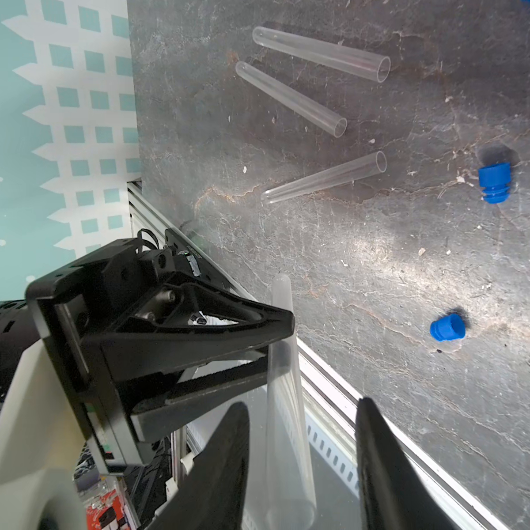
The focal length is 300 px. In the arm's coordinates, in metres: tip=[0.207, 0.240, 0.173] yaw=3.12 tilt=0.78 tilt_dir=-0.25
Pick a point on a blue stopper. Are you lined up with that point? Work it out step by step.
Blue stopper: pixel (447, 328)
Going straight down, the gripper lands at: (463, 281)
Gap right in the image: about -0.002 m
Gap up in the image: about -0.030 m
Image right, in the arm's axes = (cos(yaw), sin(yaw)) = (cos(3.12), sin(3.12)) = (-1.000, 0.022)
Image up, in the arm's axes = (-sin(yaw), cos(yaw)) = (-0.022, -1.000)
Move = gap right * image right + gap up * image up = -0.002 * (-1.000, 0.022) + (-0.030) * (-0.022, -1.000) = (0.003, 0.030) m
New position = tip + move = (0.207, 0.240) + (0.003, 0.030) = (0.210, 0.270) m
Distance to move = sqrt(0.003^2 + 0.030^2) = 0.030 m
Lined up (within 0.02 m)? 0.030 >= 0.02, so no
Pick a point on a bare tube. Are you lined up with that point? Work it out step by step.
Bare tube: pixel (371, 164)
Going straight down, the gripper lands at: (463, 281)
Gap right in the image: about -0.074 m
Gap up in the image: about 0.072 m
Image right, in the arm's axes = (cos(yaw), sin(yaw)) = (cos(3.12), sin(3.12)) = (-1.000, 0.022)
Image up, in the arm's axes = (-sin(yaw), cos(yaw)) = (-0.022, -1.000)
Move = gap right * image right + gap up * image up = -0.074 * (-1.000, 0.022) + 0.072 * (-0.022, -1.000) = (0.072, -0.074) m
New position = tip + move = (0.207, 0.240) + (0.072, -0.074) = (0.279, 0.166) m
Distance to move = sqrt(0.072^2 + (-0.074)^2) = 0.103 m
Lined up (within 0.02 m)? 0.103 >= 0.02, so no
